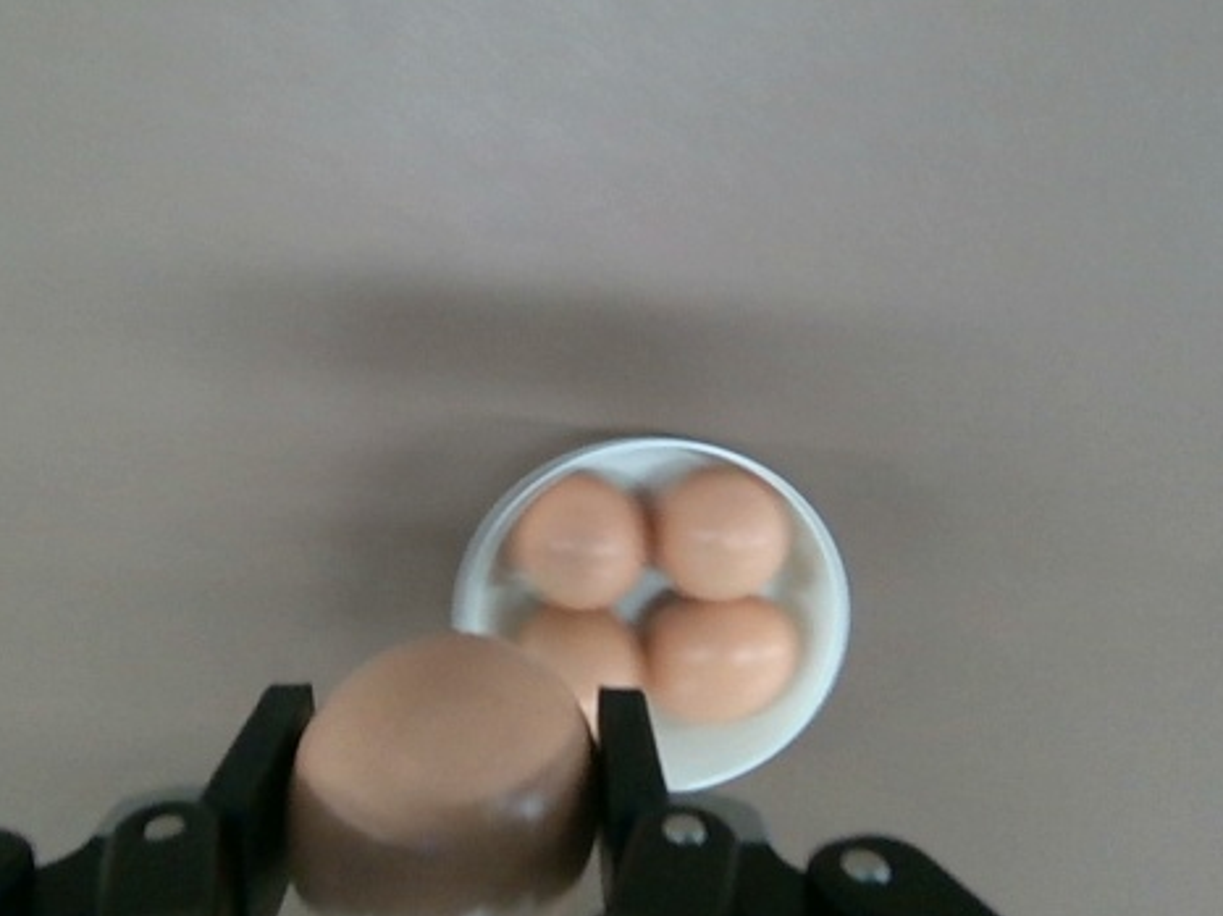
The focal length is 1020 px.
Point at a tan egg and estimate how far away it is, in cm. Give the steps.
Location: (720, 657)
Opposite edges: (647, 661), (799, 656)
Size in the image = sqrt((799 - 647)**2 + (661 - 656)**2) = 152 px
Physical size ~ 4.9 cm
Depth = focal length * physical size / size in the image = 1020 * 4.9 / 152 = 32.9 cm
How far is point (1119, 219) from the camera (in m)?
0.337
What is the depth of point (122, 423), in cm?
35.0
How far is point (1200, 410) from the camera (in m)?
0.350
